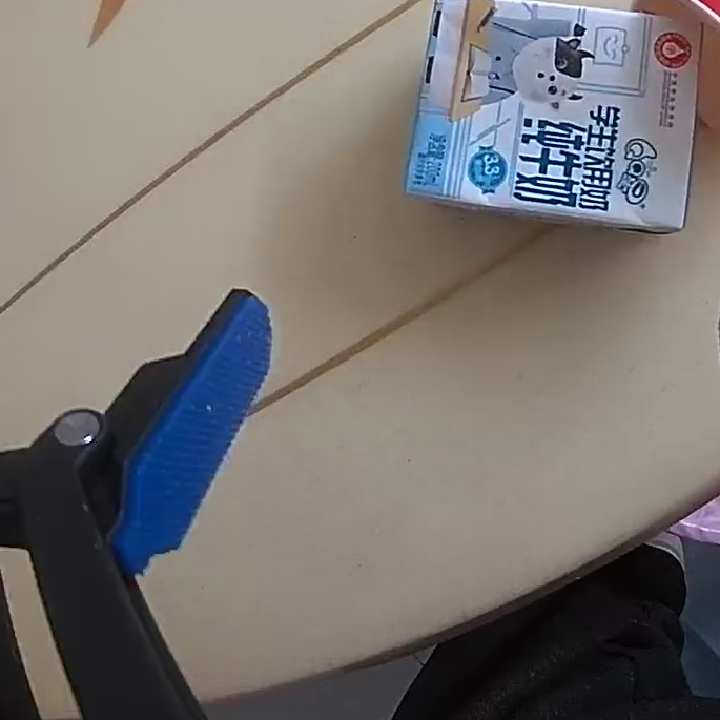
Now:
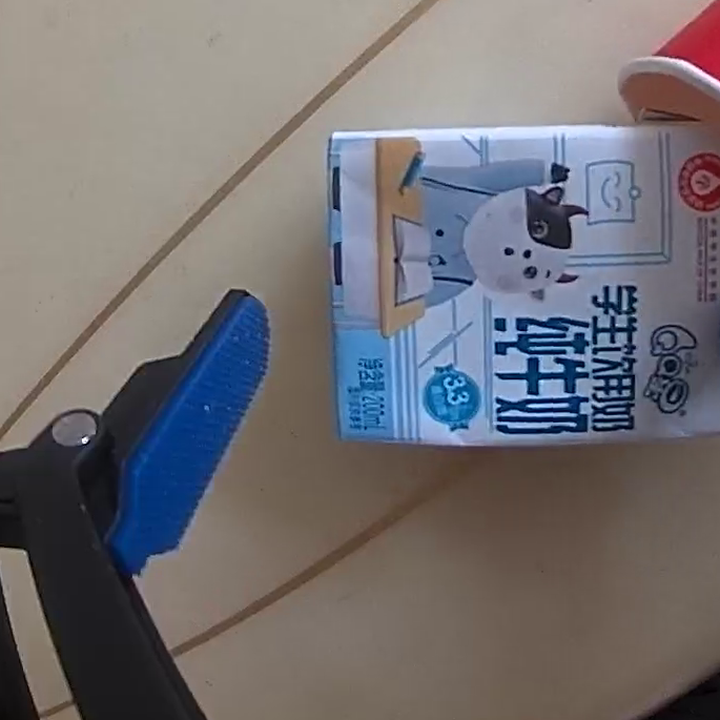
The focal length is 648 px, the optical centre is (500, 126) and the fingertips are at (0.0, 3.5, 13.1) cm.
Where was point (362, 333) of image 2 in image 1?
[436, 117]
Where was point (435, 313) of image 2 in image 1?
[486, 110]
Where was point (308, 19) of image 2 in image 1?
out of view
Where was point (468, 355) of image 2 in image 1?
[503, 141]
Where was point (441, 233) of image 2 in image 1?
[499, 58]
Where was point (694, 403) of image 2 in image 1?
[651, 199]
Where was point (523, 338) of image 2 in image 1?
[541, 134]
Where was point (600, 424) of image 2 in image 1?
[585, 202]
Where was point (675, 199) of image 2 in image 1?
[651, 57]
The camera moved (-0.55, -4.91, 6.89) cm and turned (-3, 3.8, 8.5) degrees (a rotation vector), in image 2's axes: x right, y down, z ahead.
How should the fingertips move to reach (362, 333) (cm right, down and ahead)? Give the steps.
Same point in image 1: (436, 117)
Lens distortion: small
With the camera's turn undone = (436, 117) rotated by (3, -3.8, -8.5) degrees = (389, 96)
Disparity in y = 96 - 333 = -237 px
Pixels from centre = 96 - 126 = -30 px
Depth = (focal length × move down - pixels from centre × move ahead) / disparity = (648 × (-4.91) - (-30) × 6.89) / (-237) = (-3181.68 - (-206.7)) / (-237) = -2974.98 / (-237) = 12.6 cm
Right of the camera ≈ -2.8 cm
Down from the camera ≈ 4.2 cm
From the fingertips = (right, down, depth) - fingertips = (-2.8, 4.2, 12.6) - (0.0, 3.5, 13.1) = (-2.8, 0.7, -0.5) cm
Between the fingers? maybe
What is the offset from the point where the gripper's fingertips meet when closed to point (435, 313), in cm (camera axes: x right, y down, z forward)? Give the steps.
Same point in image 1: (486, 110)
Lens distortion: small
With the camera's turn undone = (486, 110) rotated by (3, -3.8, -8.5) degrees = (438, 81)
Disparity in y = 81 - 313 = -232 px
Pixels from centre = 81 - 126 = -45 px
Depth = (focal length × move down - pixels from centre × move ahead) / disparity = (648 × (-4.91) - (-45) × 6.89) / (-232) = (-3181.68 - (-310.05)) / (-232) = -2871.63 / (-232) = 12.4 cm
Right of the camera = (x - centre x) × depth / focal length = (435 - 500) × 12.4 / 648 = -1.2 cm
Down from the camera = (y - centre y) × depth / focal length = (313 - 126) × 12.4 / 648 = 3.6 cm
From the fingertips = (right, down, depth) - fingertips = (-1.2, 3.6, 12.4) - (0.0, 3.5, 13.1) = (-1.2, 0.1, -0.7) cm
Between the fingers? yes
